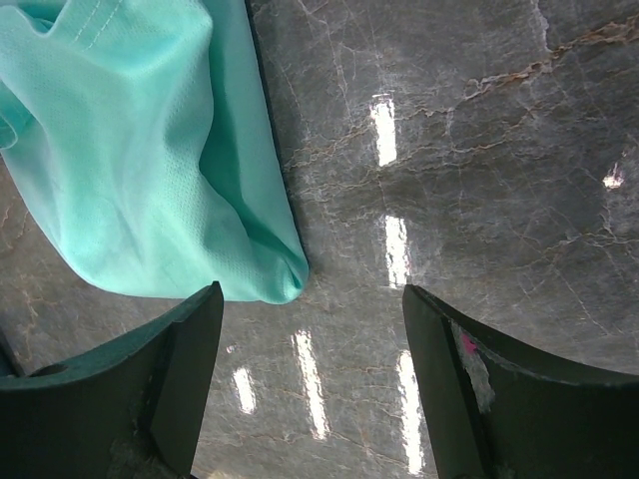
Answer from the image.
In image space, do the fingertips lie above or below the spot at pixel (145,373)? above
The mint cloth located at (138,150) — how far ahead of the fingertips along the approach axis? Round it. around 3 inches
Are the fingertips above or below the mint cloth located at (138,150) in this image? below
